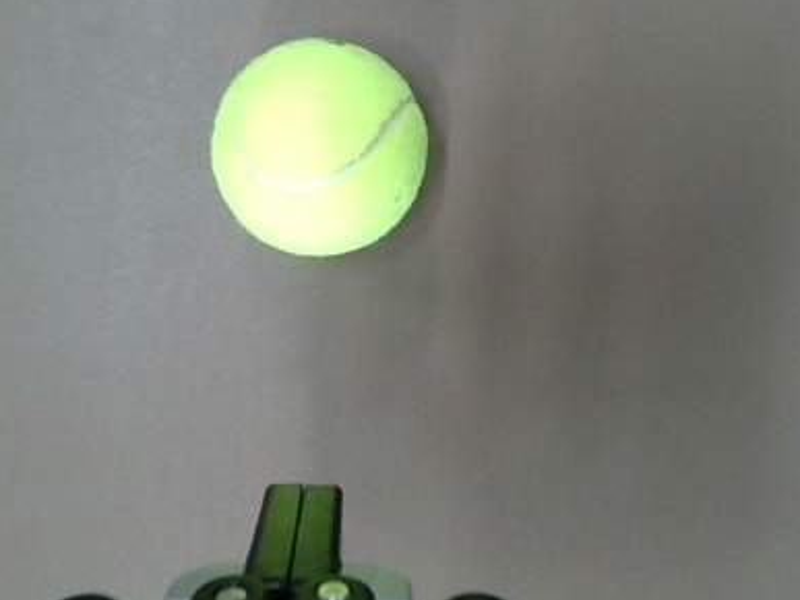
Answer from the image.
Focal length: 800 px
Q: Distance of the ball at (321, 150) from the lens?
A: ~22.0 centimetres.
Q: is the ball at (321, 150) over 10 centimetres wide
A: No.
